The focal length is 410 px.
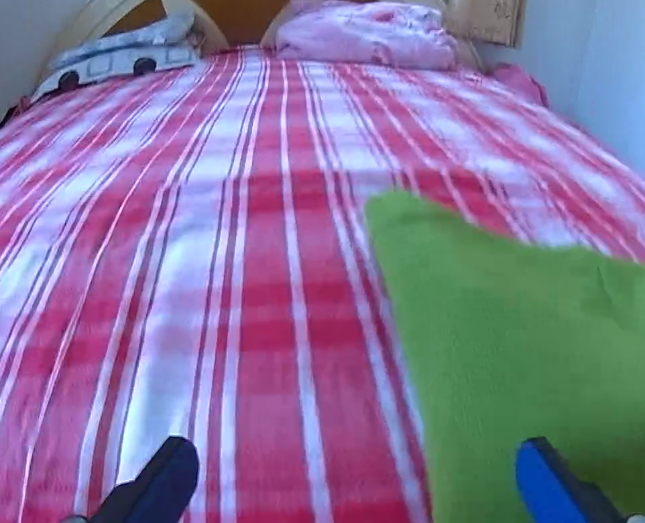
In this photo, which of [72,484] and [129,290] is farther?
[129,290]

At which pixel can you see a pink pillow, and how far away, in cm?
[365, 33], 113.3 cm

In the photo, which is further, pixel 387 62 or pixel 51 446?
pixel 387 62

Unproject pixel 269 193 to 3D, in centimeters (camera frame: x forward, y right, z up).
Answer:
(38.4, -5.0, 6.5)

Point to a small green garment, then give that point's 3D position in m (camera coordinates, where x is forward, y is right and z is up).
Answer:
(559, 378), at (0.171, 0.116, -0.054)

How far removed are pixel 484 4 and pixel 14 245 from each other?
1.742 meters

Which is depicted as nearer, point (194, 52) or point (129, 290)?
point (129, 290)

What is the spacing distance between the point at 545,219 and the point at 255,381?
32.5cm

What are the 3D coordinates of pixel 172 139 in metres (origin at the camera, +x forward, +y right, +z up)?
(0.539, -0.211, 0.177)

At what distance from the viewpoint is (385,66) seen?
1.103 metres

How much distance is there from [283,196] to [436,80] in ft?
2.638

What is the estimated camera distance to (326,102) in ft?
2.247

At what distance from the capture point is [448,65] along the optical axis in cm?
114.8

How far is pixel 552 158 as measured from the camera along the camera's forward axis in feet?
1.765

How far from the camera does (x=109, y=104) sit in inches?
31.89

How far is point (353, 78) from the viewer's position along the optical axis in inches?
35.77

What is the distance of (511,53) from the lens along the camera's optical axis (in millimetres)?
1584

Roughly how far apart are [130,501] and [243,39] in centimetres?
168.8

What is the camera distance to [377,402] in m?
0.199
